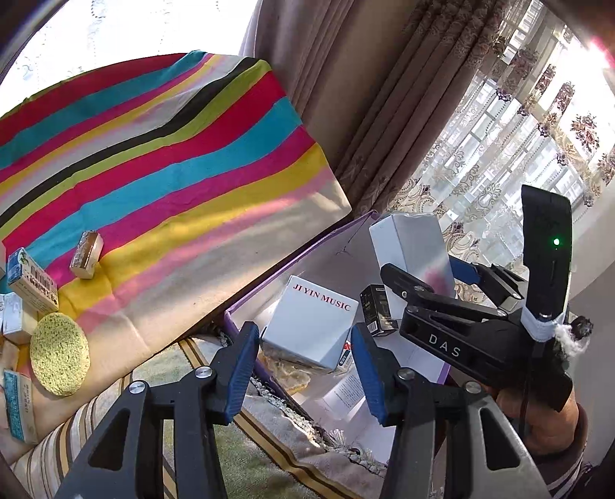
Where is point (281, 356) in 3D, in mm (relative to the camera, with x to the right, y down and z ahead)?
(-12, 47, 118)

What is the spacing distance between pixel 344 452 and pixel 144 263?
9.86 inches

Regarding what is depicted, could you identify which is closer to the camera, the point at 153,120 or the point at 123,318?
the point at 123,318

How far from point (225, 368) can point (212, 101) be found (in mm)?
468

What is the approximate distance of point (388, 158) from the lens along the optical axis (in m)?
0.832

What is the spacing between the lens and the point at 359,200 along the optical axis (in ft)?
3.398

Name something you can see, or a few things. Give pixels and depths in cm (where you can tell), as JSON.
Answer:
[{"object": "gold-wrapped block", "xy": [87, 254]}, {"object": "round yellow sponge", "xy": [60, 353]}, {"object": "black box", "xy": [379, 311], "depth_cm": 36.2}, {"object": "striped cloth", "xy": [162, 154], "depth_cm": 30.9}]

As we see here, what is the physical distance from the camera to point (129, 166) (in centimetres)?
27.3

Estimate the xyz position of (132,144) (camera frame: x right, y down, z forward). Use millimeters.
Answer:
(-308, -219, 304)

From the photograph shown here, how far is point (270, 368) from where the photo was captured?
0.897 feet

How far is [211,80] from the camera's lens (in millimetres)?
350

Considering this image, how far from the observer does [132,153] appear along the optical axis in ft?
0.955

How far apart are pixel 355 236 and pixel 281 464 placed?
0.386m

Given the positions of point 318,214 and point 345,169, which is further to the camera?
point 345,169

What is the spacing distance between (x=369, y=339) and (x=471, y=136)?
1.042m

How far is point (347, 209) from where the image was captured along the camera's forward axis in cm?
36.8

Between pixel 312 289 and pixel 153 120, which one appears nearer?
pixel 312 289

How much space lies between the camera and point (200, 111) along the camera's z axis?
0.356 metres
